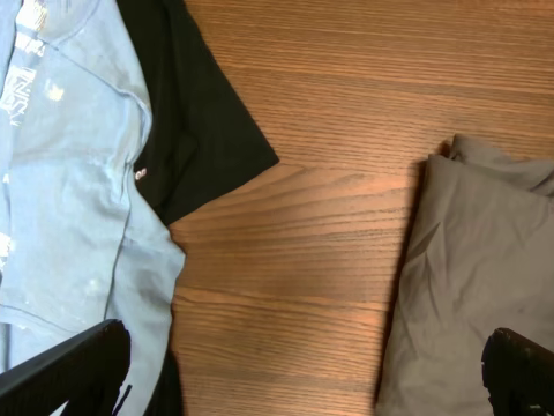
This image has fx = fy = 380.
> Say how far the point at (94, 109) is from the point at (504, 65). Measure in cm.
About 38.1 cm
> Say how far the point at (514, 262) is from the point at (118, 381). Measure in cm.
About 31.7 cm
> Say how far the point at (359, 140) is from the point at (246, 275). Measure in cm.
About 16.5 cm
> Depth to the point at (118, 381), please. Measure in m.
About 0.095 m
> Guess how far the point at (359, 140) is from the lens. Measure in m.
About 0.350 m
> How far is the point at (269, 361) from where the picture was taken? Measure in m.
About 0.348 m
